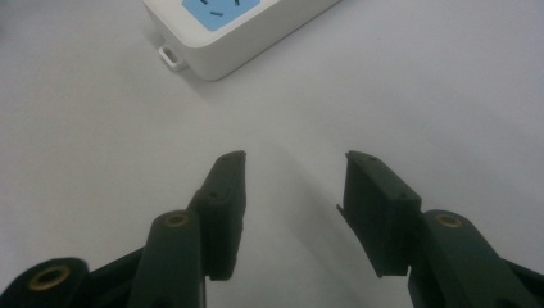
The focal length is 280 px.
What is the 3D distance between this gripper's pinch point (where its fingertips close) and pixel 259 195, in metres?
0.034

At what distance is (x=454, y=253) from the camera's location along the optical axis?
2.22 inches

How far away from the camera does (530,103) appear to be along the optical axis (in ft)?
0.492

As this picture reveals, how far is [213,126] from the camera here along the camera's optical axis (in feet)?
0.516

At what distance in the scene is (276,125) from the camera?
155 mm

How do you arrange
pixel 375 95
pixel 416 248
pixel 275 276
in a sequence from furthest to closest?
pixel 375 95
pixel 275 276
pixel 416 248

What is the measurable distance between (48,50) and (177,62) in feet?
0.330

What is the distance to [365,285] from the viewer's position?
4.75 inches

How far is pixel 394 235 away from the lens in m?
0.070

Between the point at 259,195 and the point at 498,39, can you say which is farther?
the point at 498,39

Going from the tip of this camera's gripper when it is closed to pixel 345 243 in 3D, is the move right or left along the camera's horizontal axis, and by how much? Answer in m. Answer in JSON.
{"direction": "right", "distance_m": 0.025}

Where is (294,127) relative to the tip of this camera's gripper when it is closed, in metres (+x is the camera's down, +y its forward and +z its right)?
(-0.021, 0.041, 0.004)

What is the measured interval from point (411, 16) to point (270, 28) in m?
0.095

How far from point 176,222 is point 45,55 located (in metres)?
0.200

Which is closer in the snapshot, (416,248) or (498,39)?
(416,248)

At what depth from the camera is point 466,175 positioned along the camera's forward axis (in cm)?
13.7

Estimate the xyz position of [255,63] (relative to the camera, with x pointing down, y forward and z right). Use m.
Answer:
(-0.056, 0.173, -0.010)

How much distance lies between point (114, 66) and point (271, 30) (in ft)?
0.346

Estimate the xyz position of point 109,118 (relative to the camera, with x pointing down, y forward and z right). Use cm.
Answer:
(-2.1, 16.5, -9.6)

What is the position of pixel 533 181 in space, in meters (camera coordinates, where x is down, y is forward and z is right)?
(0.013, 0.133, 0.126)

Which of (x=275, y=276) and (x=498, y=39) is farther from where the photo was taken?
(x=498, y=39)

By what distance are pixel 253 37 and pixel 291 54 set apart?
0.028m

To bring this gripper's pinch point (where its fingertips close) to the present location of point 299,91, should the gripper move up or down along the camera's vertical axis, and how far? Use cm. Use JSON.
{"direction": "up", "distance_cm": 4.3}

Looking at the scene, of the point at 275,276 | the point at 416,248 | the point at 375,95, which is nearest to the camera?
the point at 416,248

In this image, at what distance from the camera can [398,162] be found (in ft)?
0.465

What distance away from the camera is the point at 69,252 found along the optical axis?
0.441 feet

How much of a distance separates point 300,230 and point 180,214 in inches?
2.94
